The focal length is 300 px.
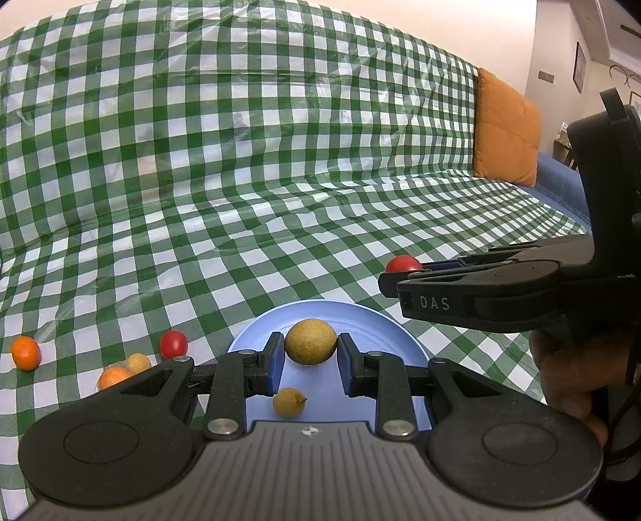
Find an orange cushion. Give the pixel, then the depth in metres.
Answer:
(506, 127), 0.893 metres

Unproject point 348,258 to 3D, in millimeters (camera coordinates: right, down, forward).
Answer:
(54, -14, 448)

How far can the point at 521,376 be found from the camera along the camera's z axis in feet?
0.946

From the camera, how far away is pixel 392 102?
2.193 ft

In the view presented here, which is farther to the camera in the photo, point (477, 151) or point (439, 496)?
point (477, 151)

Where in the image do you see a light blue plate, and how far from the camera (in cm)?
[372,325], 32.5 cm

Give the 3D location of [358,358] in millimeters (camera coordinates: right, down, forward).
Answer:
(18, 35, 110)

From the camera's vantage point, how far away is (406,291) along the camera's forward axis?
14.3 cm

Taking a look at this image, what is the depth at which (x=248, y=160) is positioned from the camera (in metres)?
0.552

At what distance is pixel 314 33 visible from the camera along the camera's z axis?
1.633 ft

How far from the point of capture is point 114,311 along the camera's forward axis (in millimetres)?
300

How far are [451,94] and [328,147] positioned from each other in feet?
1.795

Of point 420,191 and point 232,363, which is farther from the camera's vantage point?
point 420,191

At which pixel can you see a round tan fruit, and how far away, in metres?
[310, 341], 0.141 metres

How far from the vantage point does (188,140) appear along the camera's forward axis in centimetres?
46.8

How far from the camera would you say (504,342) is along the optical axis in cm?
33.5

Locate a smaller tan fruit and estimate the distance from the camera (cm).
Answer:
(289,403), 23.7 cm

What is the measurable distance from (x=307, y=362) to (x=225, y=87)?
1.717ft

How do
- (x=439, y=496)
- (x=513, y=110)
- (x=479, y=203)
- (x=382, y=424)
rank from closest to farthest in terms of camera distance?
1. (x=439, y=496)
2. (x=382, y=424)
3. (x=479, y=203)
4. (x=513, y=110)

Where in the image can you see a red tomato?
(172, 343)

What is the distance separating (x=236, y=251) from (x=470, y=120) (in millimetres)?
984

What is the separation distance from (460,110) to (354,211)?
2.216 ft
